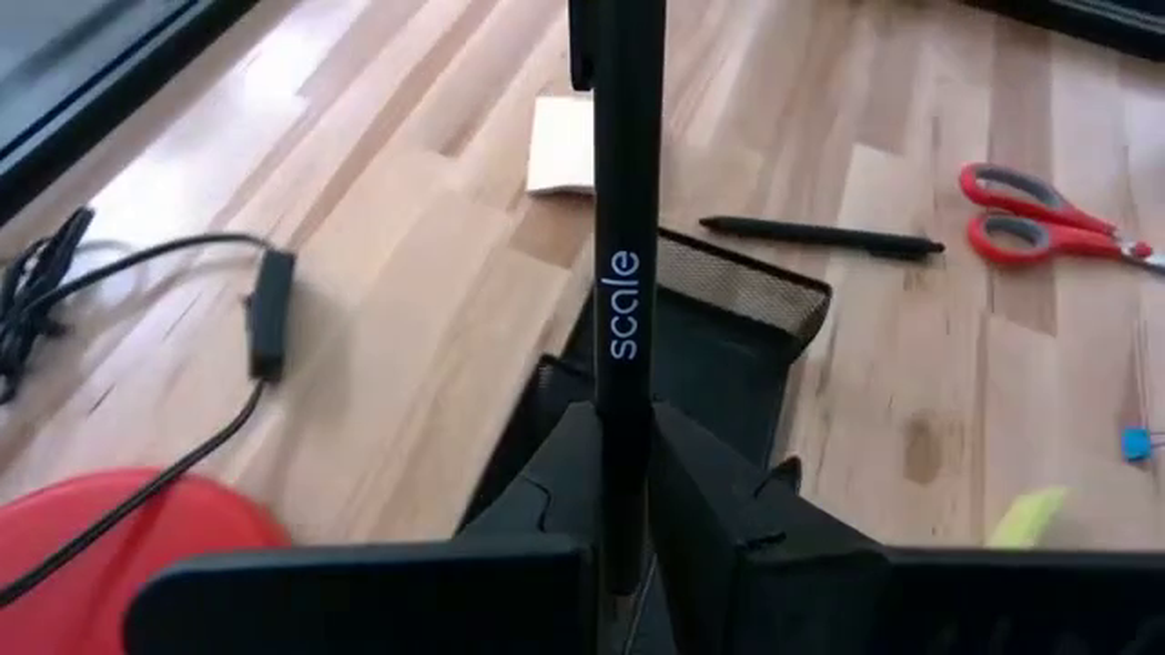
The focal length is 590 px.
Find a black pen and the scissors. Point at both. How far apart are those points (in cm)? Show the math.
Black pen: at (896, 246), depth ≈ 34.0 cm
Scissors: at (1038, 217), depth ≈ 36.0 cm
Difference in the image plane ≈ 10.1 cm
Depth difference = 36.0 - 34.0 = 2.0 cm
Total distance = √(difference in the image plane² + depth difference²) = √(10.1² + 2.0²) = 10.3 cm
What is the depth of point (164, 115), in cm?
34.2
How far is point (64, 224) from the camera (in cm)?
28.9
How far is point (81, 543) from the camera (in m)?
0.204
